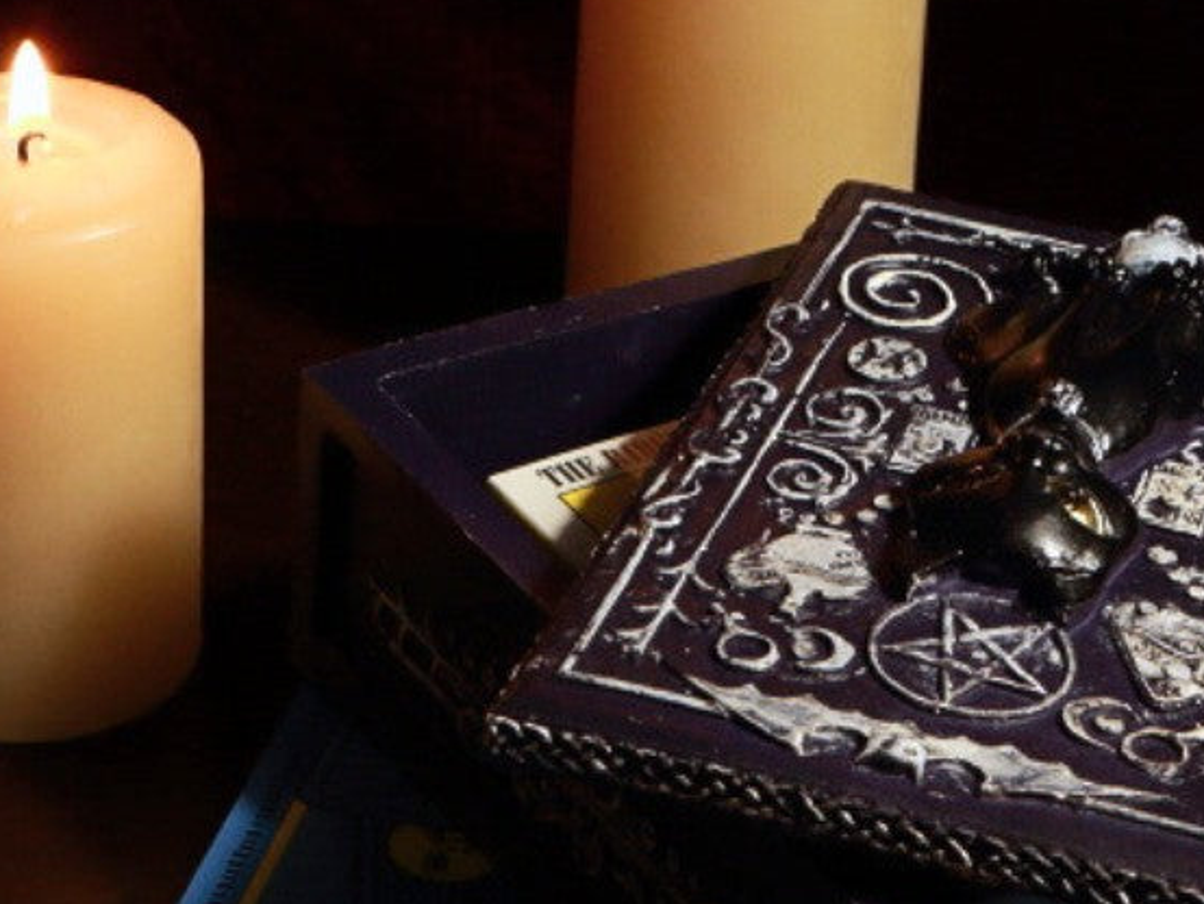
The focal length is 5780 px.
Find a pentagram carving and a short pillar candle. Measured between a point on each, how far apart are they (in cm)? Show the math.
Pentagram carving: at (972, 657), depth ≈ 79.8 cm
Short pillar candle: at (18, 407), depth ≈ 87.2 cm
Gap across the image ≈ 14.3 cm
Depth gap = 87.2 - 79.8 = 7.4 cm
Straight-line distance = sqrt(gap across the image^2 + depth gap^2) = sqrt(14.3^2 + 7.4^2) = 16.1 cm
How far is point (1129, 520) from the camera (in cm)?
82.6
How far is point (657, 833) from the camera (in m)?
0.814
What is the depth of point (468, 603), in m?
0.849
